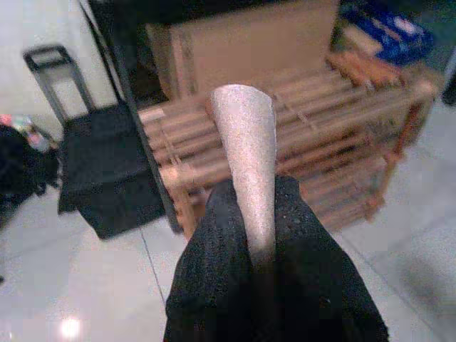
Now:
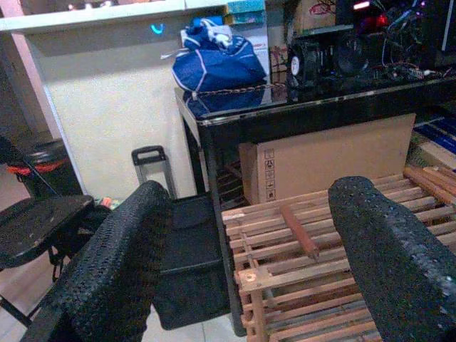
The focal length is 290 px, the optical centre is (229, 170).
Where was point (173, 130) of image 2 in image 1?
[74, 22]
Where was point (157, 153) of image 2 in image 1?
[59, 54]
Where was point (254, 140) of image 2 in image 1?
[163, 21]
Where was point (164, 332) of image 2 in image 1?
[102, 242]
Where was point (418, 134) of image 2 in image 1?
[342, 17]
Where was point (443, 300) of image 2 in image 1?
on the gripper
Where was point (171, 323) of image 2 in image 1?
[107, 233]
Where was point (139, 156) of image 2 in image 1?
[34, 58]
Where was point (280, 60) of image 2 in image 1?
out of view
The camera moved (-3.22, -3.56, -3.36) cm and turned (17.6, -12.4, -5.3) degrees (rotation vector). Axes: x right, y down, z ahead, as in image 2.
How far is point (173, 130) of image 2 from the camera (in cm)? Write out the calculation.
Same point in image 1: (74, 22)
Lens distortion: small
Without the rotation = (74, 22) rotated by (-17.6, 12.4, 5.3) degrees = (166, 120)
Shift in y = 120 - 130 = -10 px
Pixels from centre = 120 - 170 = -50 px
Depth = (focal length * move down - pixels from centre * move ahead) / shift = (290 * (-3.56) - (-50) * (-3.36)) / (-10) = (-1032.4 - 168) / (-10) = -1200.4 / (-10) = 120.0 cm
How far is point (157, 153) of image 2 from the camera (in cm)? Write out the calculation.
Same point in image 1: (59, 54)
Lens distortion: small
Without the rotation = (59, 54) rotated by (-17.6, 12.4, 5.3) degrees = (149, 144)
Shift in y = 144 - 153 = -9 px, too small to triangulate
Depth ≈ 120.4 cm
